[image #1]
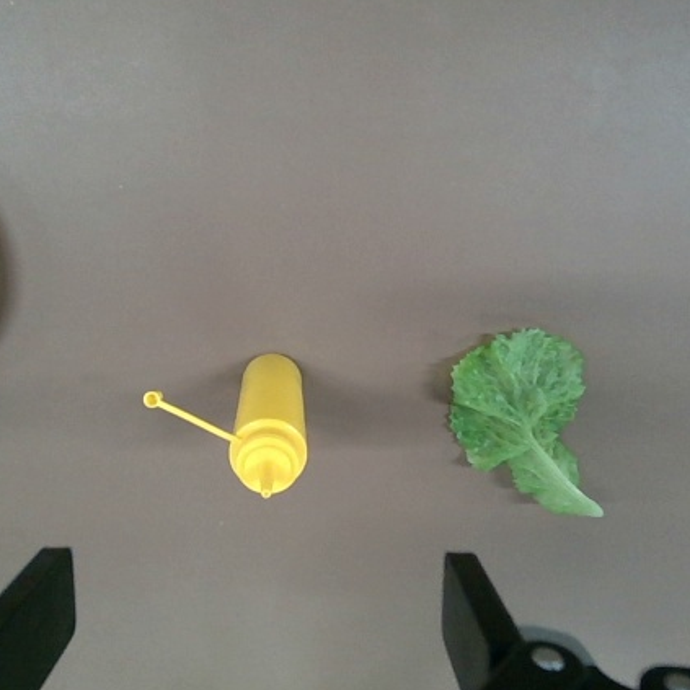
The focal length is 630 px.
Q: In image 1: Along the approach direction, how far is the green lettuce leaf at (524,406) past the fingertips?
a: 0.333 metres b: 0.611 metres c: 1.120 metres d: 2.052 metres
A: a: 0.333 metres
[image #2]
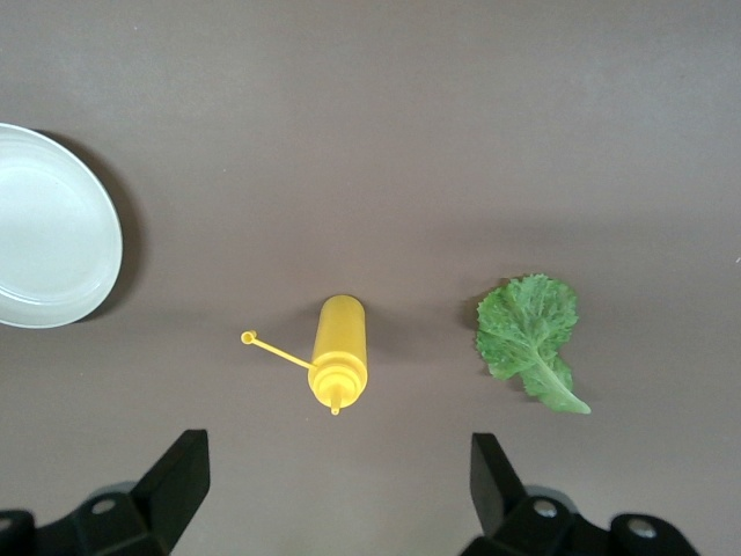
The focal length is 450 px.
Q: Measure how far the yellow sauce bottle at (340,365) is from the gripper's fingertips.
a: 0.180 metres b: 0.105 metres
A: a: 0.180 metres
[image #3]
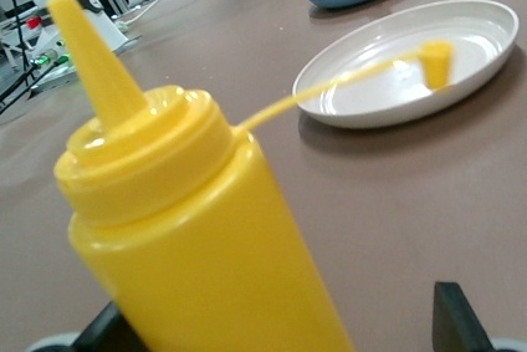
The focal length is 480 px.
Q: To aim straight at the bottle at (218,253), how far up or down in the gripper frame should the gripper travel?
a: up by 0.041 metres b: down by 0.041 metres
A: a: up by 0.041 metres
